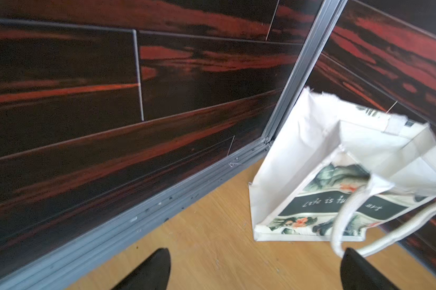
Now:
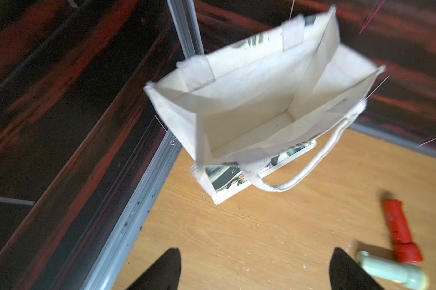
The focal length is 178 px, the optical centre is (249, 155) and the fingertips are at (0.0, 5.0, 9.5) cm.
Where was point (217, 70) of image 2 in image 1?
[341, 114]
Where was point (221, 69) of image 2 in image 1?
[342, 115]
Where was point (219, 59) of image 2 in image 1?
[345, 108]
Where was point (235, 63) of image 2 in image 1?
[352, 118]
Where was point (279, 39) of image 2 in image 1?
[385, 122]
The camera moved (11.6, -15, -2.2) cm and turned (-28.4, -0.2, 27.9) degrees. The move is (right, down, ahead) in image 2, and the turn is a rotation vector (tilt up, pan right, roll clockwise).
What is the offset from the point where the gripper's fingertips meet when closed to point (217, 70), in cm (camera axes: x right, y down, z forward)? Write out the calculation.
In image 1: (341, 114)
Lens distortion: small
Corrected for the turn = (341, 114) rotated by (28.4, 0.2, -27.9) degrees = (309, -60)
Parallax in y = -60 - 70 = -130 px
Pixels from centre = -60 - 155 = -215 px
Depth = (focal length * move down - pixels from centre * move ahead) / parallax = (178 * (-15) - (-215) * (-2.2)) / (-130) = (-2670 - 473) / (-130) = -3143 / (-130) = 24.2 cm
Right of the camera ~ -4.4 cm
Down from the camera ~ -10.8 cm
Offset = (right, down, depth) - fingertips = (-4.4, -10.8, 24.2) - (0.0, 5.0, 9.5) = (-4.4, -15.8, 14.7) cm
Would the fingertips close on that exact spot? no
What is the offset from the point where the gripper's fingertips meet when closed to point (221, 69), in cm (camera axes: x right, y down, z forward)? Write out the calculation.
In image 1: (342, 115)
Lens distortion: small
Corrected for the turn = (342, 115) rotated by (28.4, 0.2, -27.9) degrees = (311, -59)
Parallax in y = -59 - 69 = -128 px
Pixels from centre = -59 - 155 = -214 px
Depth = (focal length * move down - pixels from centre * move ahead) / parallax = (178 * (-15) - (-214) * (-2.2)) / (-128) = (-2670 - 470.8) / (-128) = -3140.8 / (-128) = 24.5 cm
Right of the camera ~ -3.9 cm
Down from the camera ~ -11.2 cm
Offset = (right, down, depth) - fingertips = (-3.9, -11.2, 24.5) - (0.0, 5.0, 9.5) = (-3.9, -16.2, 15.0) cm
Would the fingertips close on that exact spot? no
